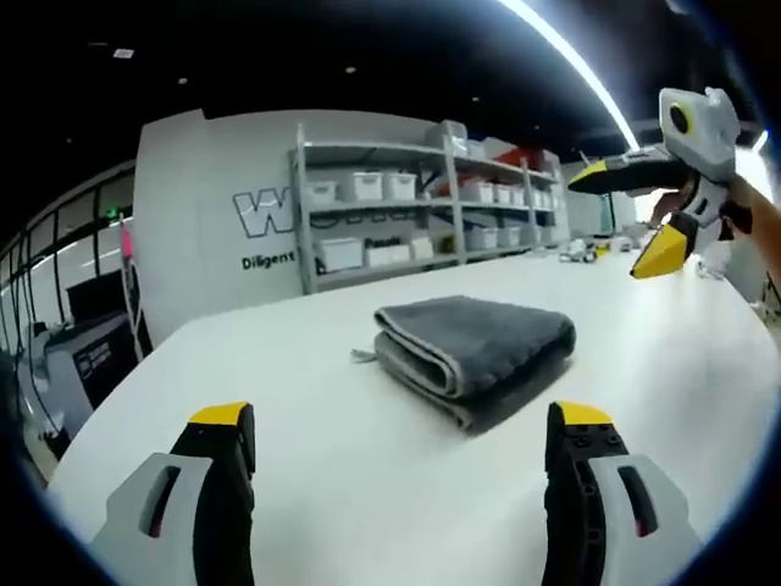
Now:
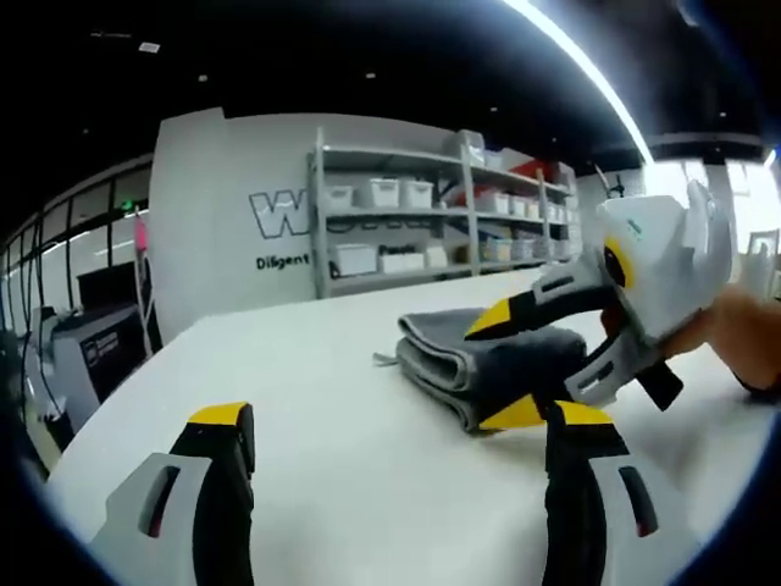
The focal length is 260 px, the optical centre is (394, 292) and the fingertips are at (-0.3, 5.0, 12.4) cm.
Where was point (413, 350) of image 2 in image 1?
[392, 345]
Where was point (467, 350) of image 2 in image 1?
[450, 342]
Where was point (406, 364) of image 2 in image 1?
[387, 359]
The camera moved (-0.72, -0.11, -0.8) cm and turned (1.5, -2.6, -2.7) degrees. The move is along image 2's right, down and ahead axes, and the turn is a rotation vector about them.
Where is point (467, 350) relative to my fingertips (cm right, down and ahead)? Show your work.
Match in image 1: (450, 342)
Lens distortion: small
Corrected for the turn = (450, 342) rotated by (-1.5, 2.6, 2.7) degrees = (460, 353)
Shift in x = 460 − 467 = -7 px, too small to triangulate
Estimated depth ≈ 20.2 cm
Right of the camera ≈ 5.9 cm
Down from the camera ≈ 4.7 cm
Offset = (right, down, depth) − fingertips = (5.9, 4.7, 20.2) − (-0.3, 5.0, 12.4) = (6.2, -0.3, 7.8) cm
If I closed now, would that point be between the fingertips? no
